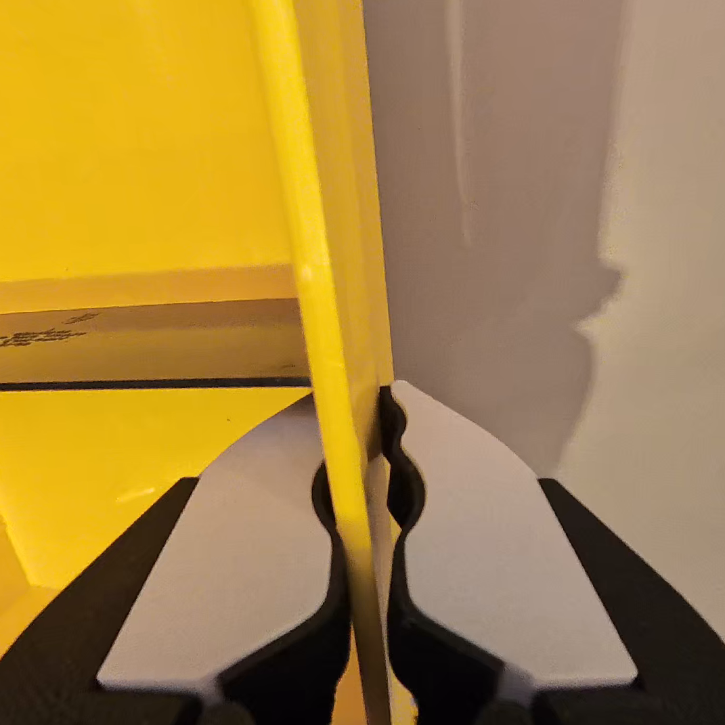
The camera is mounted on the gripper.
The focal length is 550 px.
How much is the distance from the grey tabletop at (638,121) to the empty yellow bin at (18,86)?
about 19.1 cm
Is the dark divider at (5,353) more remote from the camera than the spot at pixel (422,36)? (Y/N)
N
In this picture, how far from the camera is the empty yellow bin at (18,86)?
about 17.2 cm
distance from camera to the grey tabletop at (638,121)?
about 18.5 cm
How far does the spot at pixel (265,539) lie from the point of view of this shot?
about 8.1 cm
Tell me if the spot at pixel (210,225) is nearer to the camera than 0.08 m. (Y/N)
N
